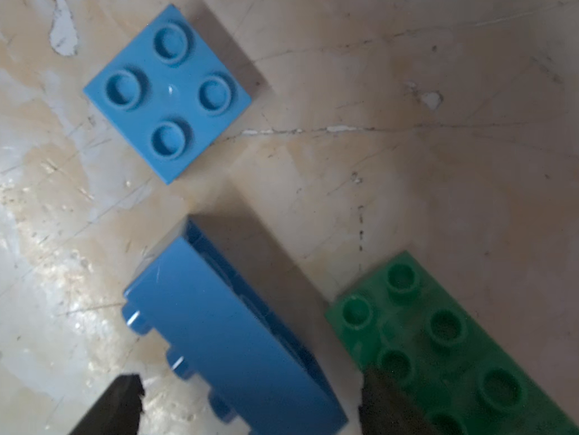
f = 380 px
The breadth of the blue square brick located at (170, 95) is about 3 cm.
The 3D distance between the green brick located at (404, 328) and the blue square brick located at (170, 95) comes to 9 cm.
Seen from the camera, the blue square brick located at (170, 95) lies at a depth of 10 cm.
